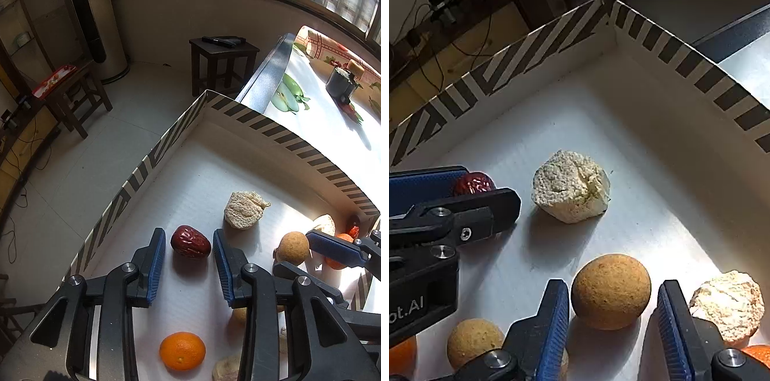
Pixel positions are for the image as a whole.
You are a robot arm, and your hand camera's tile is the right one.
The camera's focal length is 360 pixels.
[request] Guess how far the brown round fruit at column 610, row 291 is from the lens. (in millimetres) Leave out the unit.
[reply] 110
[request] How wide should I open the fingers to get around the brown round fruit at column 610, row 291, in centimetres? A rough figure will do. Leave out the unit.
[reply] 3
